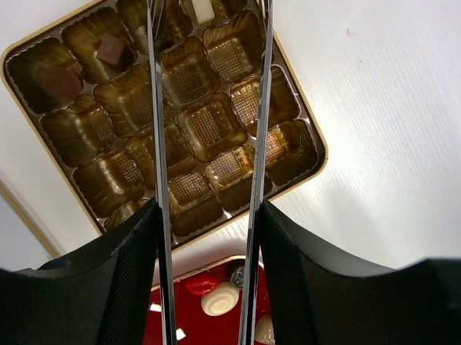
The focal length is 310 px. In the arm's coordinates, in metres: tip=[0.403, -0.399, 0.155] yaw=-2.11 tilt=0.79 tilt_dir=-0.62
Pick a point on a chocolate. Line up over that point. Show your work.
Chocolate: at (59, 82)
Spot straight below the gripper: (199, 179)
Gap right in the picture: about -0.107 m
Gap up in the picture: about 0.078 m
Picture right, in the arm's axes = (cos(yaw), sin(yaw)) = (cos(-2.11), sin(-2.11)) = (-0.513, -0.858)
Picture up, in the arm's axes = (-sin(yaw), cos(yaw)) = (0.858, -0.513)
Move = gap right * picture right + gap up * picture up = -0.107 * (-0.513, -0.858) + 0.078 * (0.858, -0.513) = (0.122, 0.052) m
New position = tip + move = (0.403, -0.399) + (0.122, 0.052) = (0.525, -0.347) m
Length of the move = sqrt(0.122^2 + 0.052^2) = 0.133 m
Lined up before moving (within 0.02 m)? 0.133 >= 0.02, so no
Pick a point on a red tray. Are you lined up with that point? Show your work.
Red tray: at (203, 336)
Spot straight below the gripper: (199, 179)
Gap right in the picture: about 0.004 m
Gap up in the picture: about -0.161 m
Picture right, in the arm's axes = (cos(yaw), sin(yaw)) = (cos(-2.11), sin(-2.11)) = (-0.513, -0.858)
Picture up, in the arm's axes = (-sin(yaw), cos(yaw)) = (0.858, -0.513)
Move = gap right * picture right + gap up * picture up = 0.004 * (-0.513, -0.858) + (-0.161) * (0.858, -0.513) = (-0.140, 0.079) m
New position = tip + move = (0.403, -0.399) + (-0.140, 0.079) = (0.263, -0.320) m
Length of the move = sqrt((-0.140)^2 + 0.079^2) = 0.161 m
Lined up (within 0.02 m)? 0.161 >= 0.02, so no
